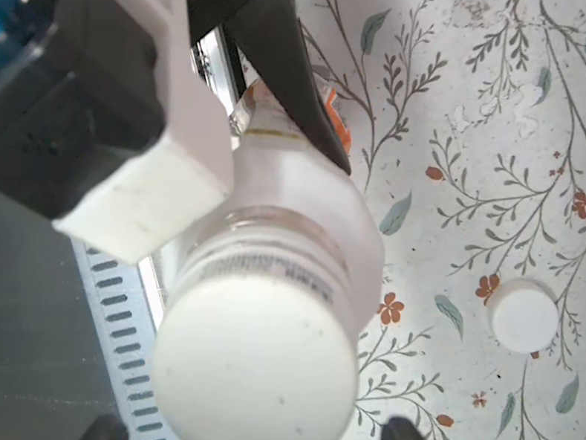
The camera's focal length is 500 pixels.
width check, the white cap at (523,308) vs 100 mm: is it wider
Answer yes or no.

no

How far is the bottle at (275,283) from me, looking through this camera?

84 mm

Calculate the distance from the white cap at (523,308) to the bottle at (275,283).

281 mm

